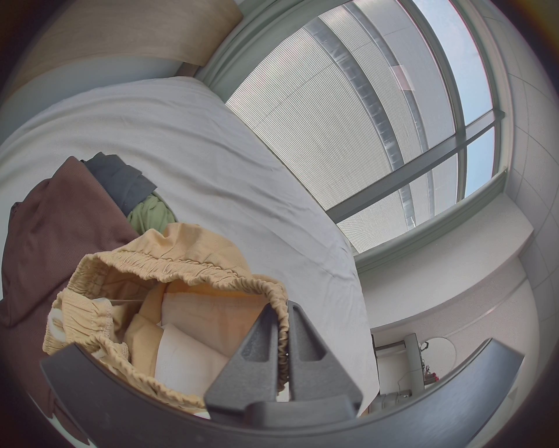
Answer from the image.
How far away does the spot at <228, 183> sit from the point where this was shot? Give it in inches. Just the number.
17.9
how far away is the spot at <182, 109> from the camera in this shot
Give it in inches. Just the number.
16.6
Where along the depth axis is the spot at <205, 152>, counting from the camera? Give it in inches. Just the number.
17.0
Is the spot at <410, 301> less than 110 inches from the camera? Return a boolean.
True
